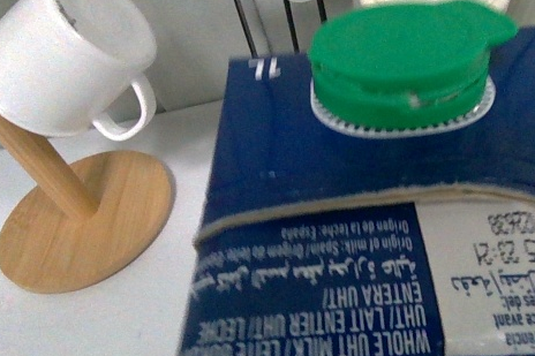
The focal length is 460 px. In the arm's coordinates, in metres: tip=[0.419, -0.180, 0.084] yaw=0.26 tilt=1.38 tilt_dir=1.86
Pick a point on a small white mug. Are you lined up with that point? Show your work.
Small white mug: pixel (61, 50)
Where the gripper would land if it went straight down: (373, 255)
Gap right in the image ≈ -0.140 m
Gap up in the image ≈ 0.138 m
Image right, in the arm's axes = (cos(yaw), sin(yaw)) = (cos(0.26), sin(0.26)) = (0.966, 0.257)
Image up, in the arm's axes = (-sin(yaw), cos(yaw)) = (-0.257, 0.966)
Move = gap right × image right + gap up × image up = -0.140 × (0.966, 0.257) + 0.138 × (-0.257, 0.966) = (-0.171, 0.097) m
Goal = tip + move = (0.419, -0.180) + (-0.171, 0.097) = (0.248, -0.083) m
Distance to move = √((-0.171)² + 0.097²) = 0.197 m
Lined up (within 0.02 m)? 0.197 ≥ 0.02, so no
